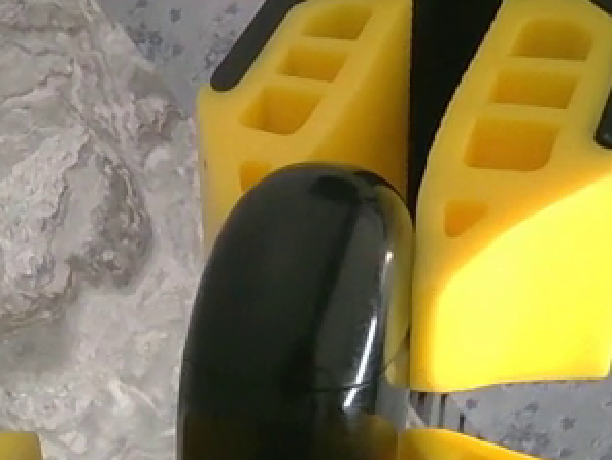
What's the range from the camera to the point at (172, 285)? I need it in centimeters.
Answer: About 53.1 centimeters from the camera.
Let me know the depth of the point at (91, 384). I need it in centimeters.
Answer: Approximately 42.5 centimeters.
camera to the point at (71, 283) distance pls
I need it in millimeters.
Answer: Close to 450 millimeters.
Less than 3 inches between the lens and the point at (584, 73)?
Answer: nope
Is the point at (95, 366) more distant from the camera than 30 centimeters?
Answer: yep
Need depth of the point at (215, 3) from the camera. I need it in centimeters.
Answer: It's 72.4 centimeters away.
